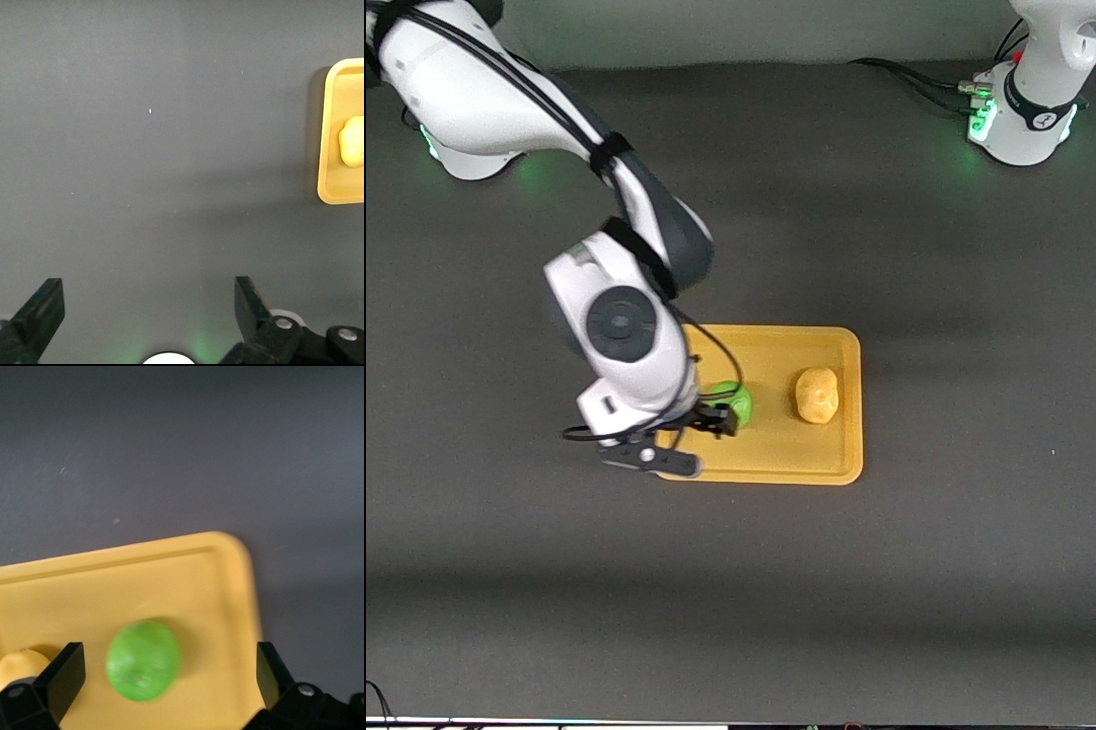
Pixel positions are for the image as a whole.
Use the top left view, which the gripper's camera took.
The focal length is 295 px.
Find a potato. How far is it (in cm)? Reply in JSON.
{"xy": [360, 141], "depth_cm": 51.2}
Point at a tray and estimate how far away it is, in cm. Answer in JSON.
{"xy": [329, 152], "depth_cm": 56.2}
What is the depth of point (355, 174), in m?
0.575
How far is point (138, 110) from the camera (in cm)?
53.5
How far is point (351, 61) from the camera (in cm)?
49.7
